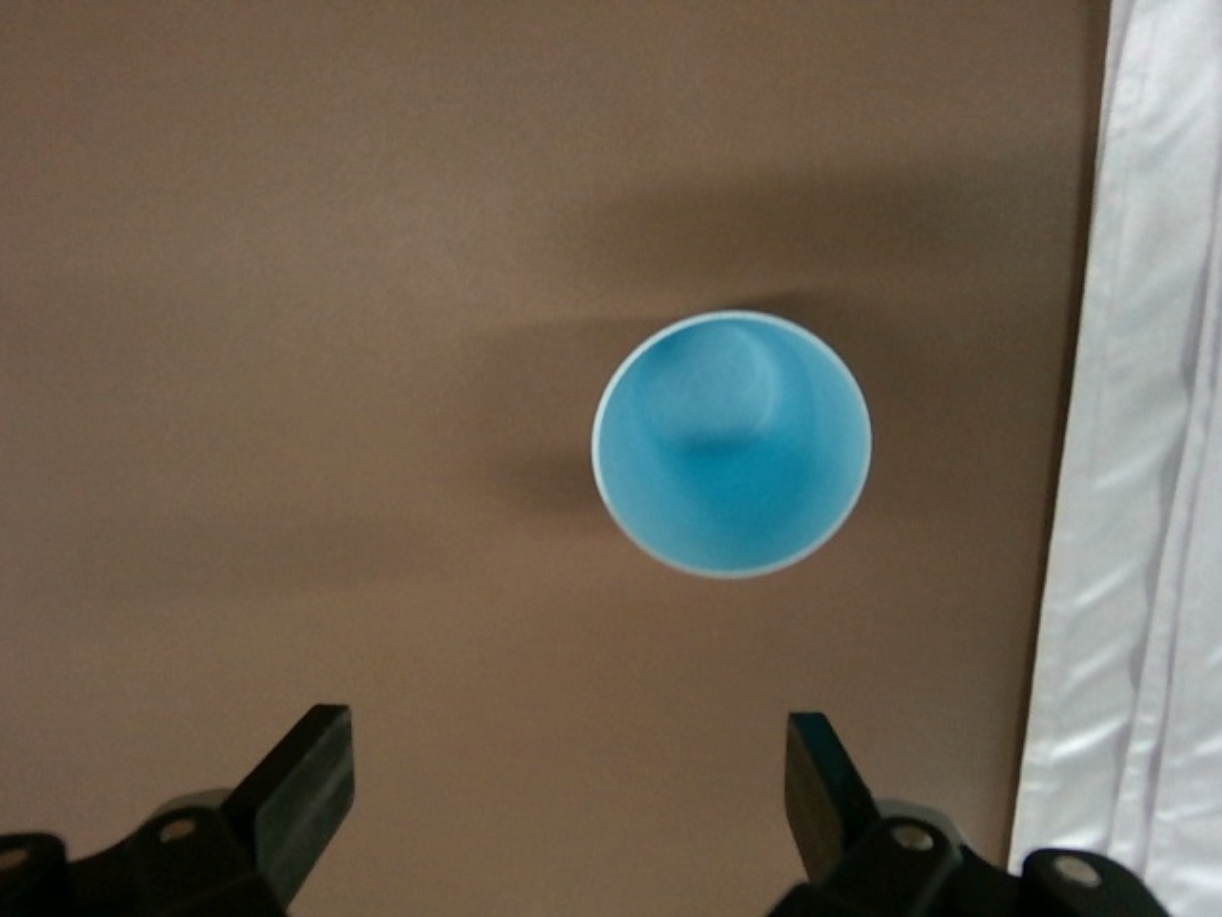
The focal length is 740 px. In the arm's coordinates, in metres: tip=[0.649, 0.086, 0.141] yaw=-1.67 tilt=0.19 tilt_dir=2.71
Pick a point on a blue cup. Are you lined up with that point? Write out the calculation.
Blue cup: at (732, 425)
Going straight down, the gripper lands at: (613, 524)
Offset right in the picture ≈ 0.047 m
Offset up in the picture ≈ 0.041 m
Picture right, in the arm's axes = (cos(yaw), sin(yaw)) = (cos(-1.67), sin(-1.67)) = (-0.099, -0.995)
Picture up, in the arm's axes = (-sin(yaw), cos(yaw)) = (0.995, -0.099)
Move = offset right * picture right + offset up * picture up = 0.047 * (-0.099, -0.995) + 0.041 * (0.995, -0.099) = (0.036, -0.051) m
Target = tip + move = (0.649, 0.086) + (0.036, -0.051) = (0.685, 0.035) m
Distance to move = sqrt(0.036^2 + (-0.051)^2) = 0.062 m
Lined up (within 0.02 m)? 0.062 >= 0.02, so no
